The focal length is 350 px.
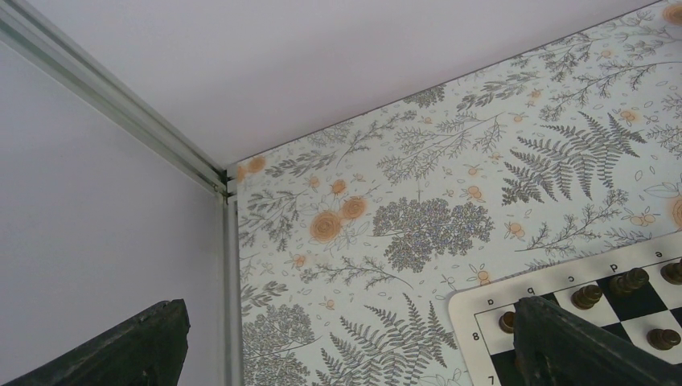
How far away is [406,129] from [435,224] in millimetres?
141

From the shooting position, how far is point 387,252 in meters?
0.39

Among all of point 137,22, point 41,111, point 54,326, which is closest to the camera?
point 54,326

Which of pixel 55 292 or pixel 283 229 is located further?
pixel 283 229

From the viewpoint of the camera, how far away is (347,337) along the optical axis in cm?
35.9

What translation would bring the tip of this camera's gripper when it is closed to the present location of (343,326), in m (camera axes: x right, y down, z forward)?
(0.000, 0.106, 0.270)

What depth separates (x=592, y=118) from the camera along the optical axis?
385mm

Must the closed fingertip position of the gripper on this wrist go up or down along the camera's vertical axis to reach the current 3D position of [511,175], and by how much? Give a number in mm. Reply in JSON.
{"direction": "up", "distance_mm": 52}

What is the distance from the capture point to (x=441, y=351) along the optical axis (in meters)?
0.33

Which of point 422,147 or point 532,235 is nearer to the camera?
point 532,235

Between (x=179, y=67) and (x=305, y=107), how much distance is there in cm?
16.3

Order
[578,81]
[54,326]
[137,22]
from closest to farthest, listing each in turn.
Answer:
[54,326] < [137,22] < [578,81]

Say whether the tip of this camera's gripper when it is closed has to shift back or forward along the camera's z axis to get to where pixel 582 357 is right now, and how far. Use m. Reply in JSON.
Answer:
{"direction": "back", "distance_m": 0.029}

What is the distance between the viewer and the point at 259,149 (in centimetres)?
54.0

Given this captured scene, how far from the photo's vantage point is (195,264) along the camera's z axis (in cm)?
45.4

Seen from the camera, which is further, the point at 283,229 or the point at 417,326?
the point at 283,229

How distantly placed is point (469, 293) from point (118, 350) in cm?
32.8

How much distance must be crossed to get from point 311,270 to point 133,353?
13.35 inches

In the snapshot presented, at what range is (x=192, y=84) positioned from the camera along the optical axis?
0.42 m

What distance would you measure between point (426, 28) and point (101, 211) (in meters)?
0.41

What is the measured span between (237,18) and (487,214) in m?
0.34

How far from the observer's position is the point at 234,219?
0.49 metres

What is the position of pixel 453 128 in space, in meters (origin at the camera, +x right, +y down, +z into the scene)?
(0.139, -0.080, 0.436)

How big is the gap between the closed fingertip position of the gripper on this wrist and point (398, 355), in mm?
275

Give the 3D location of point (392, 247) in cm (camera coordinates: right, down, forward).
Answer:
(5.6, 6.2, 38.9)

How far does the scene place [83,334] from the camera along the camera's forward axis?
29.1 centimetres

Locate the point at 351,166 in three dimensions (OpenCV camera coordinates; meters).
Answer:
(0.011, -0.033, 0.458)
